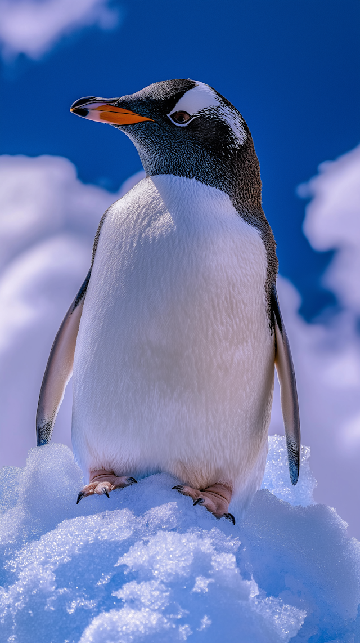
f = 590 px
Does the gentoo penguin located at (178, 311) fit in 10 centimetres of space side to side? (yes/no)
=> no
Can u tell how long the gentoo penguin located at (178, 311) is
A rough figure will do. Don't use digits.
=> sixty-five centimetres
